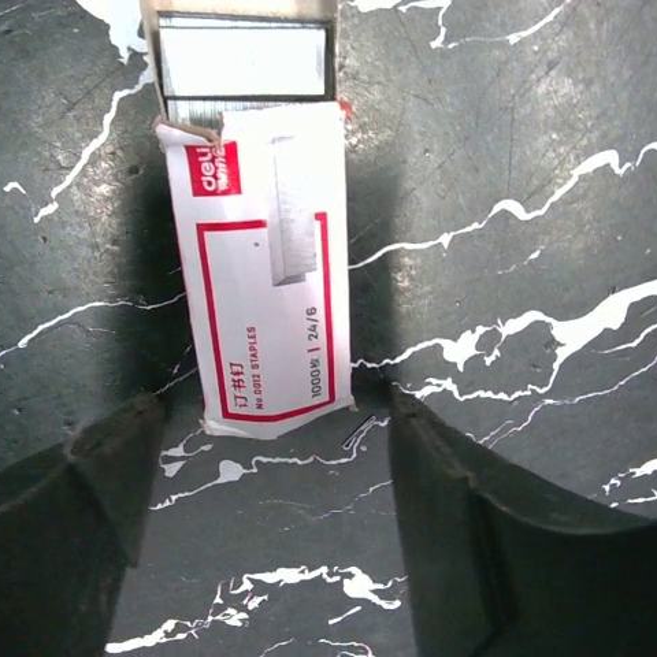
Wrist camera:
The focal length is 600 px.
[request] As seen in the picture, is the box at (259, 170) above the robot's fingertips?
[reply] Yes.
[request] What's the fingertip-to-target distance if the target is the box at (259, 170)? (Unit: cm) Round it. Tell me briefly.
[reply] 6 centimeters in a straight line.
